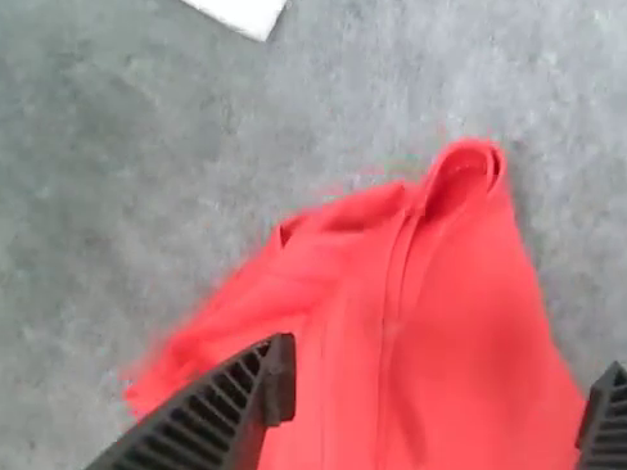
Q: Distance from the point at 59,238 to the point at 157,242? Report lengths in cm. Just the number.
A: 3.2
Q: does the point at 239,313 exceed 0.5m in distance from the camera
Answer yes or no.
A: no
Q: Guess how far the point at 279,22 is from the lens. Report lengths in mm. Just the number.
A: 195
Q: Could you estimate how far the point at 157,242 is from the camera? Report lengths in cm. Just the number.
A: 20.3
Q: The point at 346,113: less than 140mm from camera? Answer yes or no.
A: no
